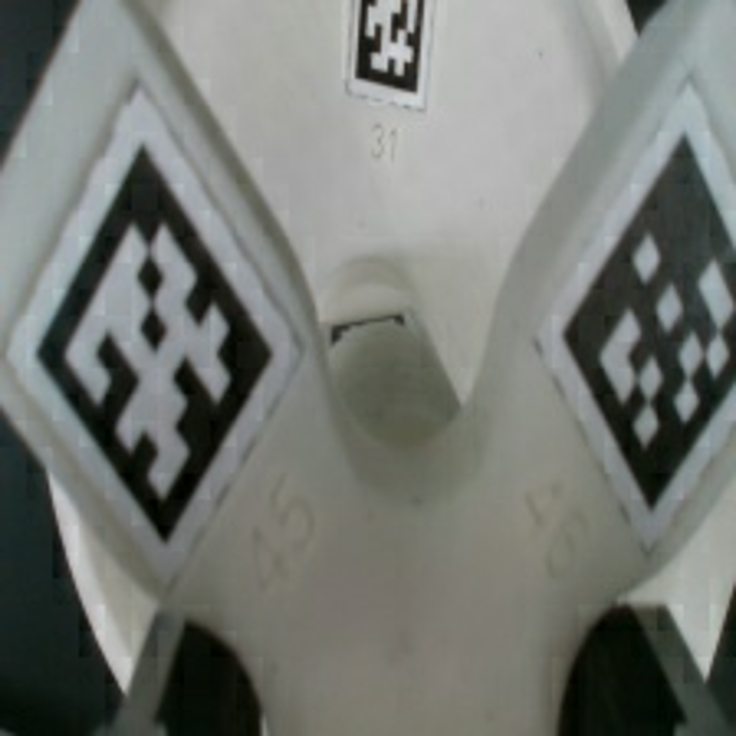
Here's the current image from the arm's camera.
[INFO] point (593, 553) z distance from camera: 7.0cm
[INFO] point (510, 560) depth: 7.0cm
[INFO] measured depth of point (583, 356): 6.4cm
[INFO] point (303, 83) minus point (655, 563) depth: 9.1cm
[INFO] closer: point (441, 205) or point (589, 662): Point (589, 662)
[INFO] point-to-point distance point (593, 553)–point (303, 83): 12.3cm
